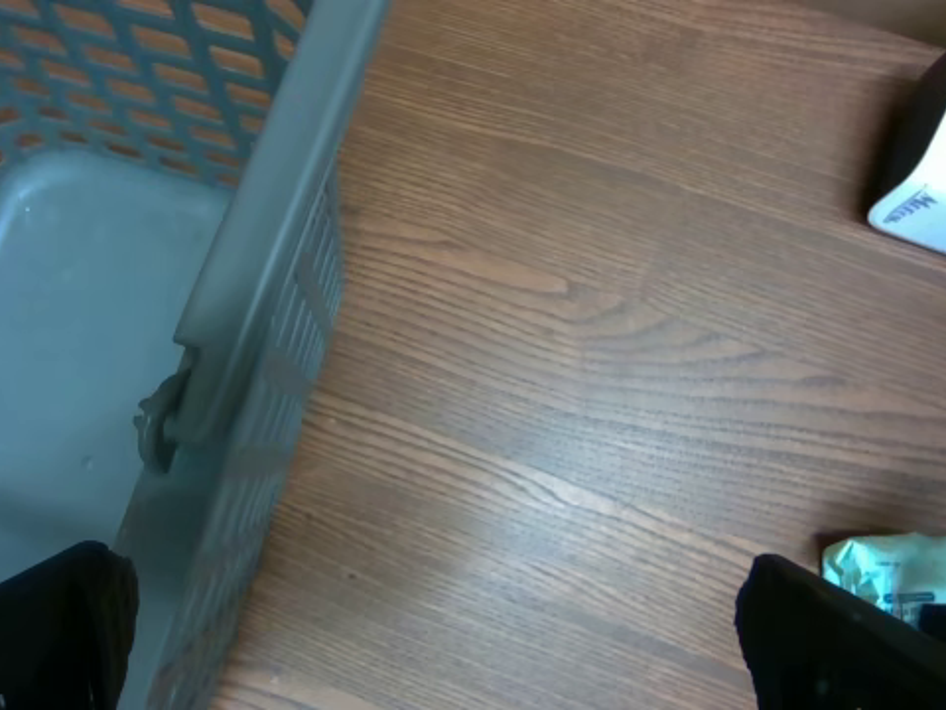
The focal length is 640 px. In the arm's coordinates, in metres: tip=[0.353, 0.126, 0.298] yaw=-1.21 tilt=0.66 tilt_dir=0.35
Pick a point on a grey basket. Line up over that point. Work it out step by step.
Grey basket: at (30, 166)
Spot straight below the gripper: (422, 511)
Offset right in the picture: about -0.247 m
Offset up in the picture: about 0.207 m
Picture right, in the arm's axes = (cos(yaw), sin(yaw)) = (cos(-1.21), sin(-1.21)) = (0.353, -0.936)
Picture up, in the arm's axes = (-sin(yaw), cos(yaw)) = (0.936, 0.353)
Move = offset right * picture right + offset up * picture up = -0.247 * (0.353, -0.936) + 0.207 * (0.936, 0.353) = (0.107, 0.304) m
Target = tip + move = (0.353, 0.126) + (0.107, 0.304) = (0.460, 0.430) m
Length of the move = sqrt(0.107^2 + 0.304^2) = 0.322 m
Lined up to begin with (within 0.02 m)? 0.322 >= 0.02, so no
